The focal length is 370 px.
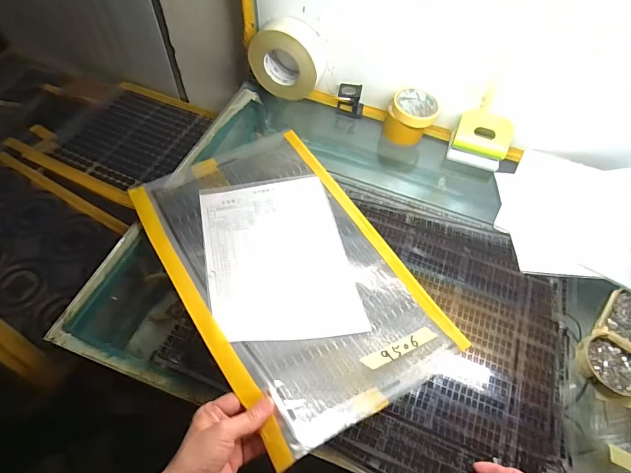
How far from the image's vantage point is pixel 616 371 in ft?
1.703

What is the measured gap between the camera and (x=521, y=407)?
0.491 m

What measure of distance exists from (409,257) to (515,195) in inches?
10.52

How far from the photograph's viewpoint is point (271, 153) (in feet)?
2.330

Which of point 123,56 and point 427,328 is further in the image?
point 123,56

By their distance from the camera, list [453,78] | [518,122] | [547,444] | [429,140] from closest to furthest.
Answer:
1. [547,444]
2. [453,78]
3. [429,140]
4. [518,122]

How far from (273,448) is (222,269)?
27.0cm

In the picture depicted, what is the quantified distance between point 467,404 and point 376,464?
145 millimetres

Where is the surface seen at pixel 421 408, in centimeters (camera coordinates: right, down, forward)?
(13.9, 22.5, 48.1)

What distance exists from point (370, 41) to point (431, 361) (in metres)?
0.607

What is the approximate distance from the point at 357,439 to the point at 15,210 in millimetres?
892

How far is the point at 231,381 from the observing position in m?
0.400

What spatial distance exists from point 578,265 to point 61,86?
141.1 centimetres

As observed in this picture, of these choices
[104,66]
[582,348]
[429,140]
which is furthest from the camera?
[104,66]

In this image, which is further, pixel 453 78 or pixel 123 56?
pixel 123 56

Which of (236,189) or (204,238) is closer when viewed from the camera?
(204,238)

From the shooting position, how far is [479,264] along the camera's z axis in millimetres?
607

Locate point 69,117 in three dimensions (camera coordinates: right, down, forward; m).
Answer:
(-0.692, -0.334, 1.047)

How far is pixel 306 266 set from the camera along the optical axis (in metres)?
0.582

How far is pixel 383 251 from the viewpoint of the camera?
0.601 metres

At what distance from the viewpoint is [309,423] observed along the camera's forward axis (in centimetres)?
37.5

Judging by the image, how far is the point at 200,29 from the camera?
884 mm

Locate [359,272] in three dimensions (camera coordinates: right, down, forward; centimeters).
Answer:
(7.0, 5.7, 58.0)
